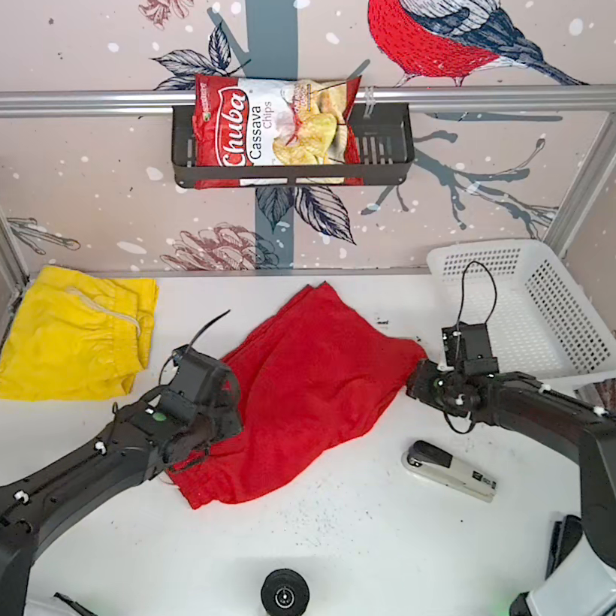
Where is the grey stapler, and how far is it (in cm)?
(422, 458), 89.7 cm
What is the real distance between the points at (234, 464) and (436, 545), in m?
0.338
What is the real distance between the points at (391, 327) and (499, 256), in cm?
28.3
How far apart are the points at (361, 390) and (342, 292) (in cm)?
32.4
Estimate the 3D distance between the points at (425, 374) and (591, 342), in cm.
38.0
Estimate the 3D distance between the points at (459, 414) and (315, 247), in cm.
52.1
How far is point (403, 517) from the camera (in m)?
0.881
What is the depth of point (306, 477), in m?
0.922
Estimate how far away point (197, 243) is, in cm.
124.4
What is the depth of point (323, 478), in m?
0.921
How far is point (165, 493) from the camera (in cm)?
91.1
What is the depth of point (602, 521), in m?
0.497
